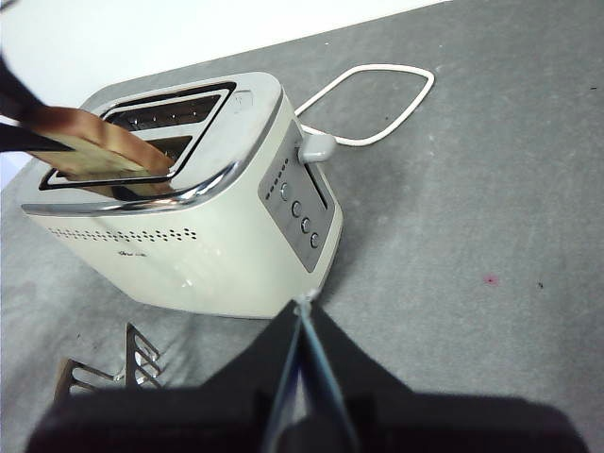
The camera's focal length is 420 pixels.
**Identify whichever of point 501,137 and the lever at 318,147 lies farther from the camera.
1: point 501,137 2: the lever at 318,147**
1: point 501,137

**how far away is point 364,199 from the camera in this shot
1: 0.961 metres 2: 0.674 metres 3: 0.473 metres 4: 0.331 metres**
3: 0.473 metres

**Depth reading at point 456,307?
1: 0.594 metres 2: 0.211 metres 3: 0.354 metres 4: 0.126 metres**
3: 0.354 metres

**What depth would a depth sensor at the camera report for point 183,320?
1: 0.460 metres 2: 0.987 metres**
1: 0.460 metres

**Work out how far point 281,88 is from the camera's viewpoint.
1: 0.335 metres 2: 0.164 metres**
1: 0.335 metres

**What depth does the camera see point 474,36 at?
1: 0.596 metres 2: 0.299 metres**
1: 0.596 metres

**How far does point 260,64 lie from the point of view of this shot?
1: 1.561 metres 2: 0.801 metres**
2: 0.801 metres

**what's the real distance the lever at 318,147 to point 474,36
1: 0.640 metres 2: 0.398 metres 3: 1.028 metres**
2: 0.398 metres

